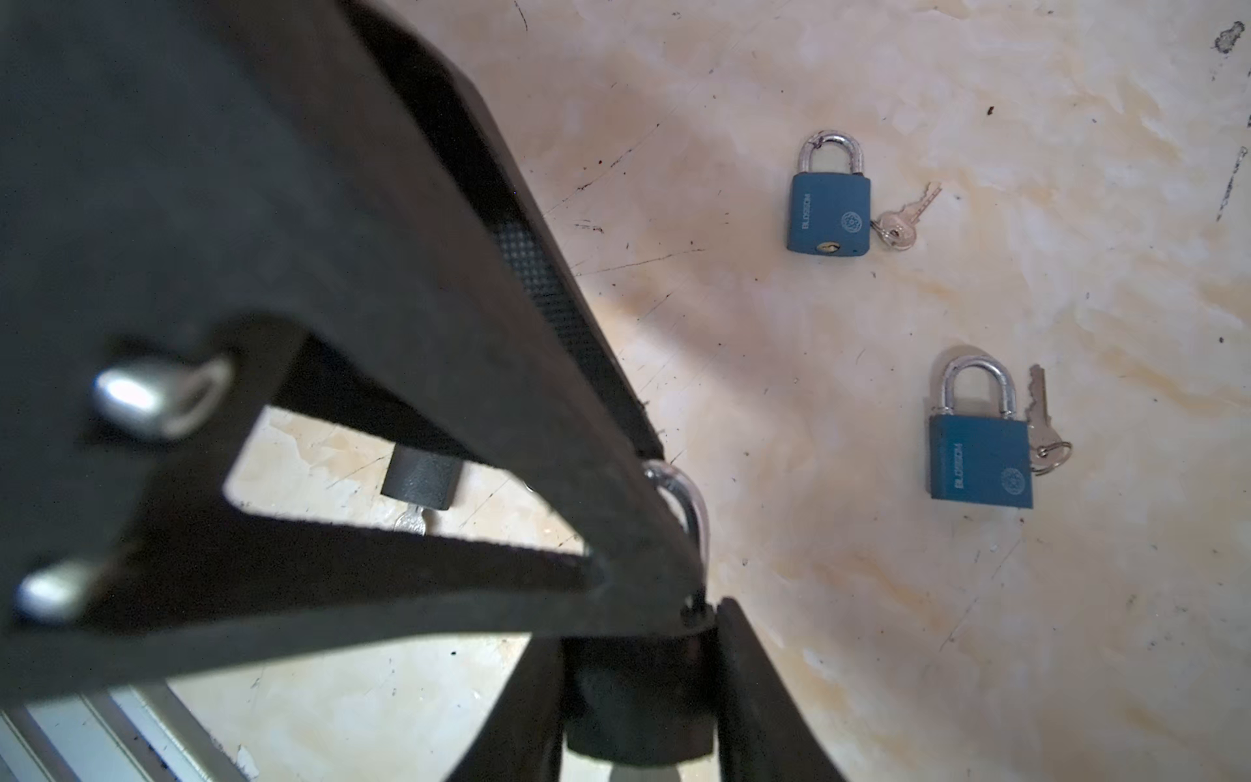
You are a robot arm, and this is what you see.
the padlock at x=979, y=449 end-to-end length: 6.5 cm
